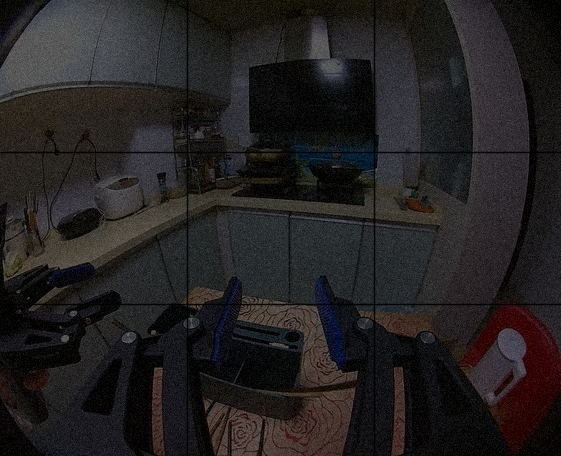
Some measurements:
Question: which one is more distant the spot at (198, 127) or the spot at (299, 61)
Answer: The spot at (198, 127).

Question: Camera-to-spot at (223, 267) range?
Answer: About 1.36m.

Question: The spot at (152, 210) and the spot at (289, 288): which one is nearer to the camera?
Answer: The spot at (152, 210).

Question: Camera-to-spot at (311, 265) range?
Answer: About 1.14m.

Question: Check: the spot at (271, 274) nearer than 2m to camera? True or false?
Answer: True.

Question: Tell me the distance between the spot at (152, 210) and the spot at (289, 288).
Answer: About 0.89m.

